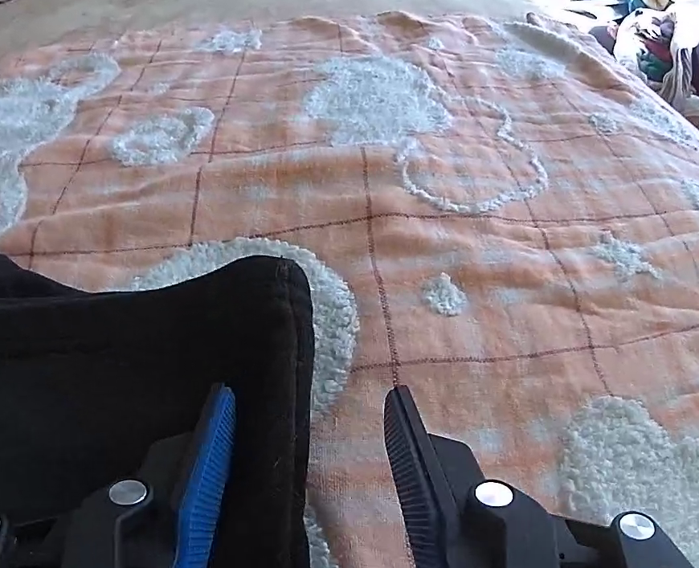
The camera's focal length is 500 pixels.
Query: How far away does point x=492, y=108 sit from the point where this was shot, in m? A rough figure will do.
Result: Point x=492, y=108 sits about 0.30 metres away.
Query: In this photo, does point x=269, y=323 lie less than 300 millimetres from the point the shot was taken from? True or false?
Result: true
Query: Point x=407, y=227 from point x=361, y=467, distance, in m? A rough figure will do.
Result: Best guess: 0.11 metres.
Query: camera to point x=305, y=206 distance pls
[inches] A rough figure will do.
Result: I'd estimate 9 inches.
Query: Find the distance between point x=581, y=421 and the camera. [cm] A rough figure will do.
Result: The camera is 15 centimetres from point x=581, y=421.
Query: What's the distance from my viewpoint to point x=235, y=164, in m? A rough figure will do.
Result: It's 0.24 metres away.
